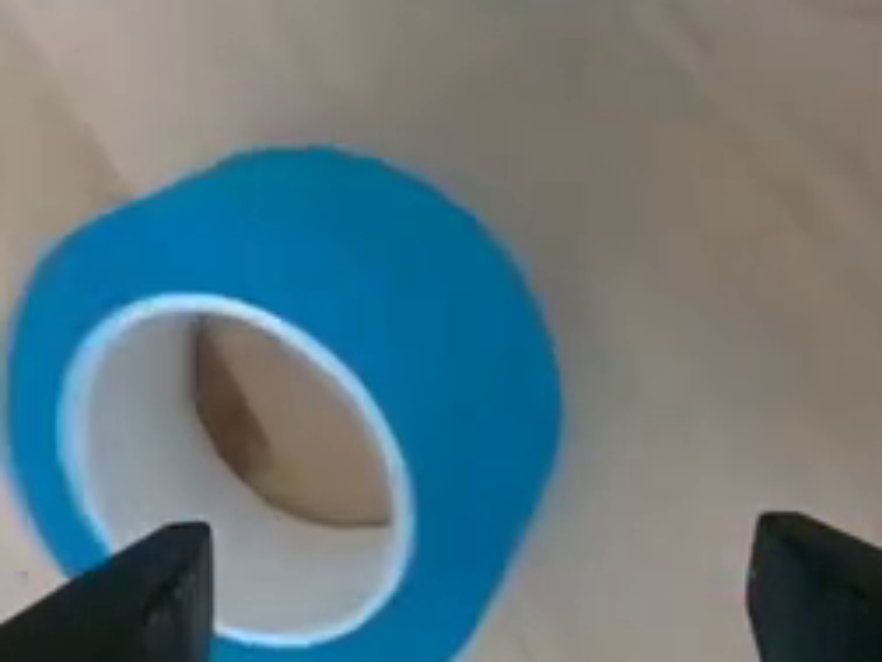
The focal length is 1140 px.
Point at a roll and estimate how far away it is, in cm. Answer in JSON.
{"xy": [306, 243], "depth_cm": 11.3}
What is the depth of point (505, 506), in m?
0.116
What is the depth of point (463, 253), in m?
0.119
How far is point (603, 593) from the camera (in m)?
0.139
